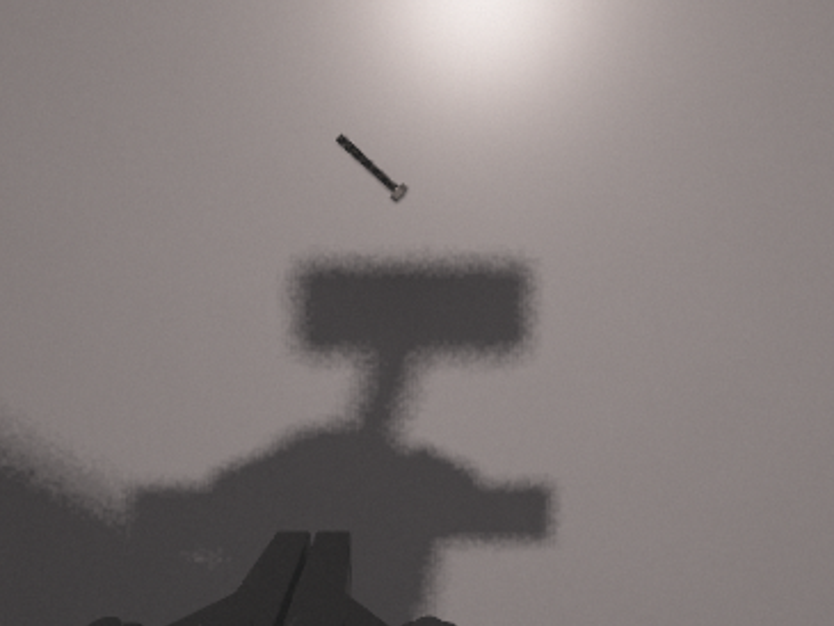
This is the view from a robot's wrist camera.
**How far laterally do the gripper fingers have to travel to be aligned with the point at (14, 400)?**
10.6 centimeters to the left

**The point at (179, 97), left or right of the fingertips, and how much?**
5.0 centimeters to the left

**what correction lines the end effector up with the bolt? horizontal and vertical**
0.2 centimeters to the right / 6.8 centimeters up

